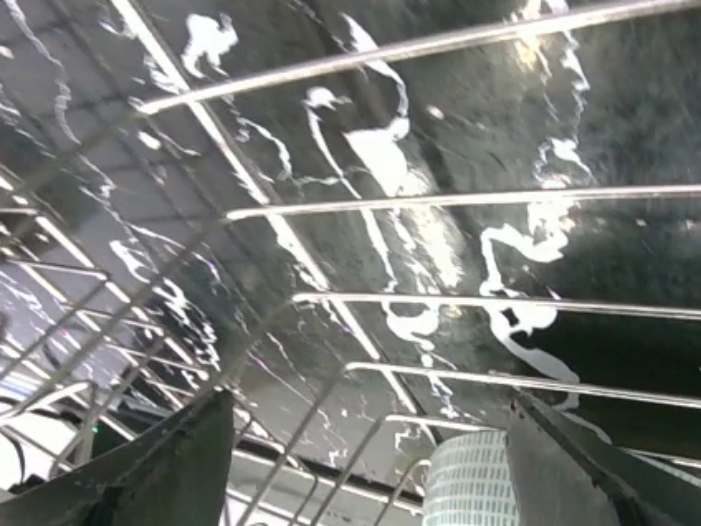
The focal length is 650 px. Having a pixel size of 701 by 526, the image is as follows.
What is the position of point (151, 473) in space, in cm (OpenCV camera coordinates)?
(-3.0, 3.2, 9.6)

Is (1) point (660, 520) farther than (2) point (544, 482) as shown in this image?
No

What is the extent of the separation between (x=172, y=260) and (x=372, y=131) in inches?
5.15

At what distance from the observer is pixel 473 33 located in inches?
4.85

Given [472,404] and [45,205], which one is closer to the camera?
[472,404]

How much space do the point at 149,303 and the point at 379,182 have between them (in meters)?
0.18

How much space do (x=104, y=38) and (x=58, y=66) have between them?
1.12 inches

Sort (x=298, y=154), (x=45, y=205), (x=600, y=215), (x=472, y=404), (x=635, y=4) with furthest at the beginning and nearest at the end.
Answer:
(x=45, y=205), (x=472, y=404), (x=298, y=154), (x=600, y=215), (x=635, y=4)

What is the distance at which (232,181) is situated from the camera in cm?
19.8

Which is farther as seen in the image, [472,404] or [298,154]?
[472,404]

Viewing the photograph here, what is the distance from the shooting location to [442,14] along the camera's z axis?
12.3cm

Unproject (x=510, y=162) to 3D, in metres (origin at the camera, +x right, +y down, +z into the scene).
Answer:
(0.035, -0.022, 0.143)

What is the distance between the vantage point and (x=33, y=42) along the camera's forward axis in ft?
0.62

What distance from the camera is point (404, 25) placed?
0.13 meters

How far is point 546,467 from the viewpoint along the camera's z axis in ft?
0.36

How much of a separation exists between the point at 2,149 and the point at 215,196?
10.2cm

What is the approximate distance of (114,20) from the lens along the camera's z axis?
16.6 centimetres

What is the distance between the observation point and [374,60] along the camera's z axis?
5.46 inches

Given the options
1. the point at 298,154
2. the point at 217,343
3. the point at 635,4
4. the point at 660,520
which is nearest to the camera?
the point at 660,520

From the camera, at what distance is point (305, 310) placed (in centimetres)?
24.4

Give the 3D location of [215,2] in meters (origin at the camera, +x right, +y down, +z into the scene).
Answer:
(-0.029, -0.056, 0.146)

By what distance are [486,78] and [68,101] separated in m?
0.14

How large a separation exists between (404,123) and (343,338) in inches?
4.65
